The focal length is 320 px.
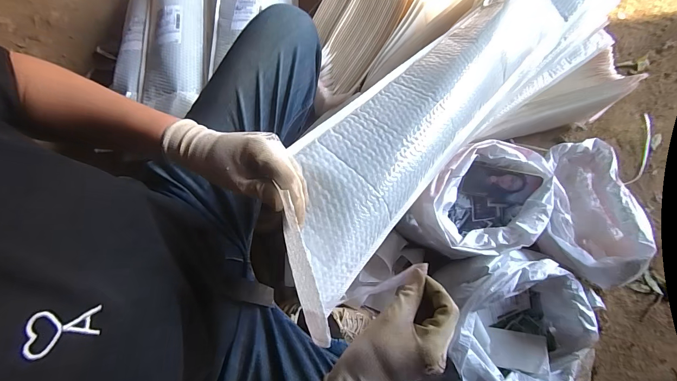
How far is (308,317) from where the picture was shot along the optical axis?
326mm

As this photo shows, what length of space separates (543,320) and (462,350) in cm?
23.5

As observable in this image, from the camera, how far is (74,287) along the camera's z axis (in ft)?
0.666

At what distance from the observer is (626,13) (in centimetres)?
94.2

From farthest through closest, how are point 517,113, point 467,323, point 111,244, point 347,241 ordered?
point 517,113 > point 467,323 > point 347,241 > point 111,244

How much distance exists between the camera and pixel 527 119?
0.718m

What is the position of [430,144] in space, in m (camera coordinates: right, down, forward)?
(0.123, -0.061, 0.421)

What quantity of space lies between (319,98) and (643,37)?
0.990 m

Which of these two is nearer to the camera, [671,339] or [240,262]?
[240,262]

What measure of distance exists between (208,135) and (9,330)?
0.665ft

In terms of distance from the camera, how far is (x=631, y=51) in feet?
3.033

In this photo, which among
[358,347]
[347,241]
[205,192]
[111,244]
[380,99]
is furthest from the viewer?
[205,192]

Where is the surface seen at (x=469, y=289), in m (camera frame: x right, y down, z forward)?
(0.271, 0.205, 0.653)

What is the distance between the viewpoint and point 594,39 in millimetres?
720

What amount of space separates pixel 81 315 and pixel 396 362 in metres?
0.254

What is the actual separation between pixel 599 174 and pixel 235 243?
822 millimetres

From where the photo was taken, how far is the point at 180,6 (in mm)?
799

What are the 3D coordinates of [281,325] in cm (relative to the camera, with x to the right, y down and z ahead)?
(-8.6, 20.4, 47.7)

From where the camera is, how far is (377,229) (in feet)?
1.253

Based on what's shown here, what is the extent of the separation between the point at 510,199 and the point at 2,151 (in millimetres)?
815

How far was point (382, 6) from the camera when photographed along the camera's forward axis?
2.636 ft

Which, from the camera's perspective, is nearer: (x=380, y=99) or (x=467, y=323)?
(x=380, y=99)

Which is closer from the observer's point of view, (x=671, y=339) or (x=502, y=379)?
(x=502, y=379)
